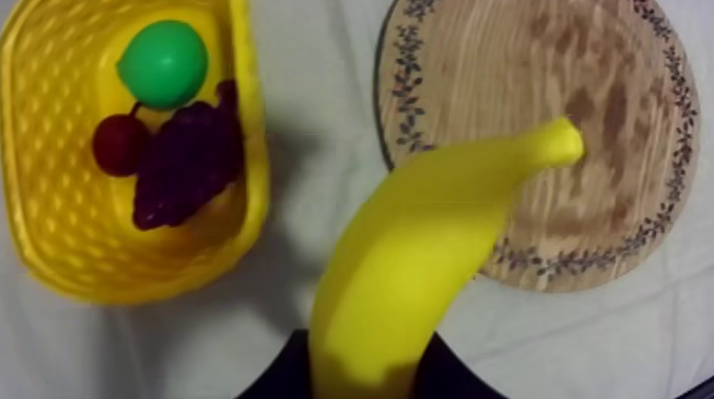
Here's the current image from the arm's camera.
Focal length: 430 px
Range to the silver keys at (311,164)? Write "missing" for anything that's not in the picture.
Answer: missing
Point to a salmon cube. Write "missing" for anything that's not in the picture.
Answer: missing
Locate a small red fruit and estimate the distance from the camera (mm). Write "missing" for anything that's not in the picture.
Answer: (119,144), 283 mm
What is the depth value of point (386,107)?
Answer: The camera is 315 mm from point (386,107).
